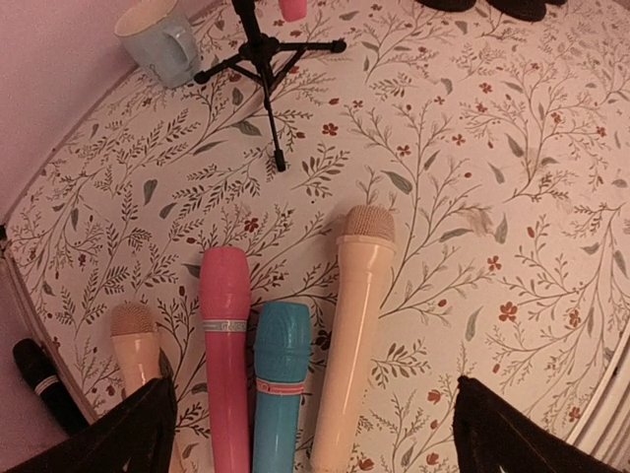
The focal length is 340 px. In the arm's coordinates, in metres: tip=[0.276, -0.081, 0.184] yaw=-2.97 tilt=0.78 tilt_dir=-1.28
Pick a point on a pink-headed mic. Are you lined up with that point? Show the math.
Pink-headed mic: at (223, 285)
Where the gripper would land if it went straight down: (336, 366)
Gap right in the picture ≈ -0.086 m
Gap up in the picture ≈ 0.062 m
Picture right, in the arm's axes = (cos(yaw), sin(yaw)) = (cos(-2.97), sin(-2.97)) = (-0.985, -0.171)
Picture up, in the arm's axes = (-sin(yaw), cos(yaw)) = (0.171, -0.985)
Move = gap right × picture right + gap up × picture up = -0.086 × (-0.985, -0.171) + 0.062 × (0.171, -0.985) = (0.095, -0.046) m
Target = tip + move = (0.276, -0.081) + (0.095, -0.046) = (0.371, -0.127) m
Length of the move = √(0.095² + (-0.046)²) = 0.106 m
Lined up (within 0.02 m)? 0.106 ≥ 0.02, so no
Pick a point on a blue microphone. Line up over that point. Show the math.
Blue microphone: at (283, 337)
Where the gripper would land if it went straight down: (336, 366)
Gap right in the picture ≈ -0.038 m
Gap up in the picture ≈ 0.023 m
Picture right, in the arm's axes = (cos(yaw), sin(yaw)) = (cos(-2.97), sin(-2.97)) = (-0.985, -0.171)
Picture up, in the arm's axes = (-sin(yaw), cos(yaw)) = (0.171, -0.985)
Move = gap right × picture right + gap up × picture up = -0.038 × (-0.985, -0.171) + 0.023 × (0.171, -0.985) = (0.041, -0.016) m
Target = tip + move = (0.276, -0.081) + (0.041, -0.016) = (0.317, -0.097) m
Length of the move = √(0.041² + (-0.016)²) = 0.044 m
Lined up to begin with (within 0.02 m)? 0.044 ≥ 0.02, so no
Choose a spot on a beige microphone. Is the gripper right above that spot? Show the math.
Beige microphone: at (366, 245)
Where the gripper would land if it went straight down: (336, 366)
Gap right in the picture ≈ 0.025 m
Gap up in the picture ≈ 0.089 m
Picture right, in the arm's axes = (cos(yaw), sin(yaw)) = (cos(-2.97), sin(-2.97)) = (-0.985, -0.171)
Picture up, in the arm's axes = (-sin(yaw), cos(yaw)) = (0.171, -0.985)
Move = gap right × picture right + gap up × picture up = 0.025 × (-0.985, -0.171) + 0.089 × (0.171, -0.985) = (-0.009, -0.092) m
Target = tip + move = (0.276, -0.081) + (-0.009, -0.092) = (0.267, -0.173) m
Length of the move = √((-0.009)² + (-0.092)²) = 0.092 m
Lined up (within 0.02 m)? 0.092 ≥ 0.02, so no
